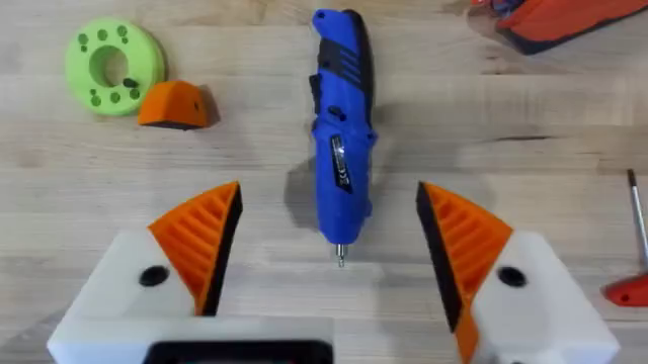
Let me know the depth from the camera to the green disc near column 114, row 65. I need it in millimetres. 357 mm.
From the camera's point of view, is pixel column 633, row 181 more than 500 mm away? No.
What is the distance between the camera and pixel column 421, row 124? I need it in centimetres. 34.6 cm.
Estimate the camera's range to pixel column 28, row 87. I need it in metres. 0.365 m.
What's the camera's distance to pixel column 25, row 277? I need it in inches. 15.1 in.
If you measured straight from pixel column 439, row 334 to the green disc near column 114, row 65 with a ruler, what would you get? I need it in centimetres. 41.1 cm.
